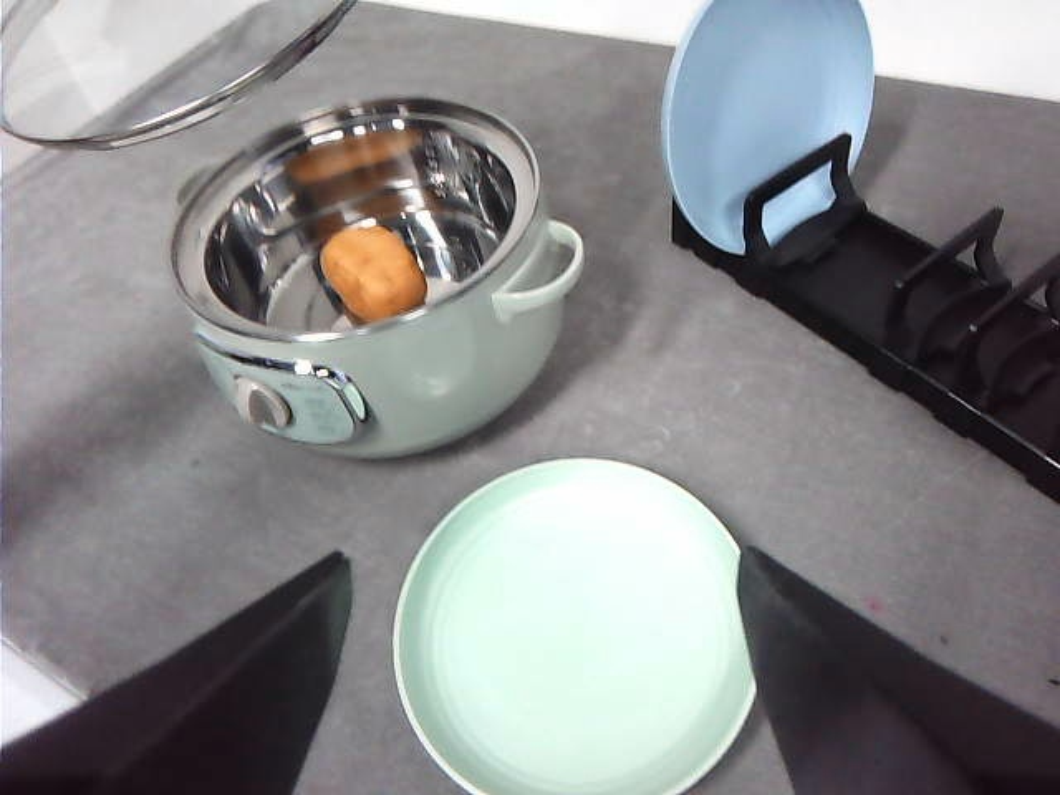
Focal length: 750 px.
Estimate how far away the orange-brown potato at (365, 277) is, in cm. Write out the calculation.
Actual size ≈ 5.7 cm
Endpoints: (339, 295), (407, 250)
Apparent size = √((407 - 339)² + (295 - 250)²) = 82 px
Distance from the camera = focal length × actual size / apparent size = 750 × 5.7 / 82 = 52.1 cm
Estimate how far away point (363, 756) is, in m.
0.400
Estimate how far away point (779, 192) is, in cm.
54.1
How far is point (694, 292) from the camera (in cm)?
58.3
